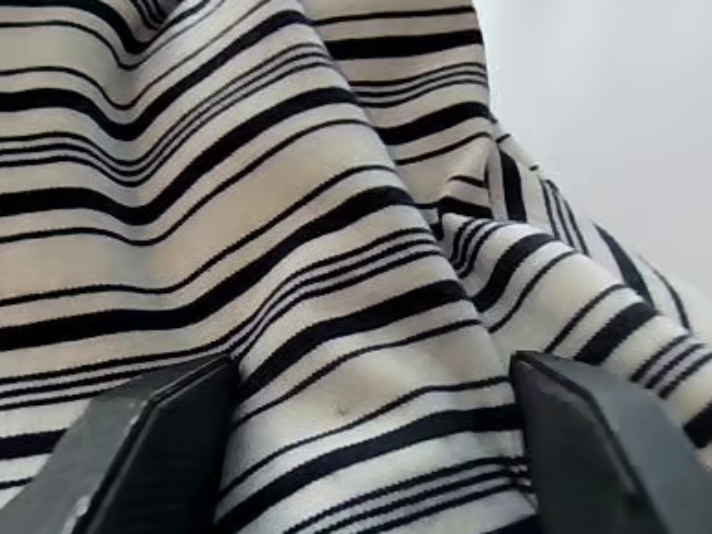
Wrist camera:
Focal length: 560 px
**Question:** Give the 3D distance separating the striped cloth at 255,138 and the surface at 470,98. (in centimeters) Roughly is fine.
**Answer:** 6

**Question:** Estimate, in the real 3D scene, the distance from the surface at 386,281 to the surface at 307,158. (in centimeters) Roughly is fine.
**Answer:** 3

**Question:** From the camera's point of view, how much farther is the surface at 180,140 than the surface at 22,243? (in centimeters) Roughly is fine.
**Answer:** 2

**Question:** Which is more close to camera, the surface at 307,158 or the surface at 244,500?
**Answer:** surface at 244,500

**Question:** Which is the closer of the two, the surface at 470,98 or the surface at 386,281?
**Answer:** surface at 386,281

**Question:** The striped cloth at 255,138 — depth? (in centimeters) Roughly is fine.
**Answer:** 12

